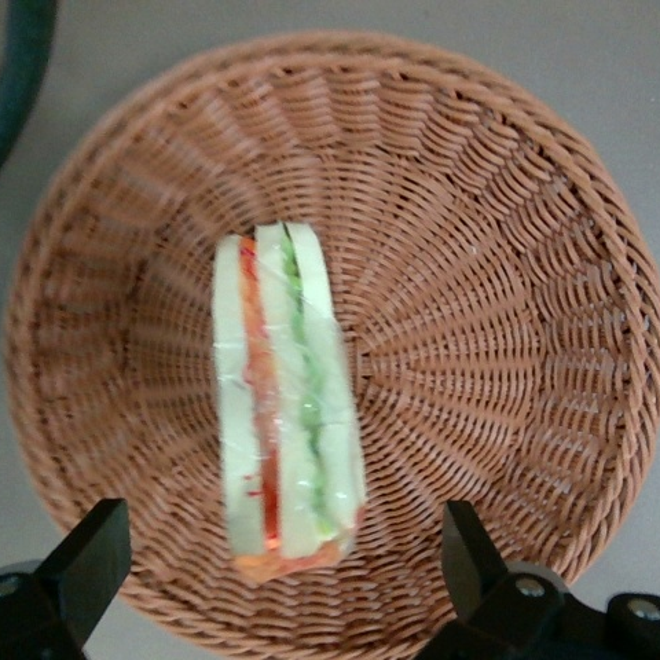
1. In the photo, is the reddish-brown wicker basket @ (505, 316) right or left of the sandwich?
Right
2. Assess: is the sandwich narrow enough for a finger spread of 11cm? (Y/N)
Y
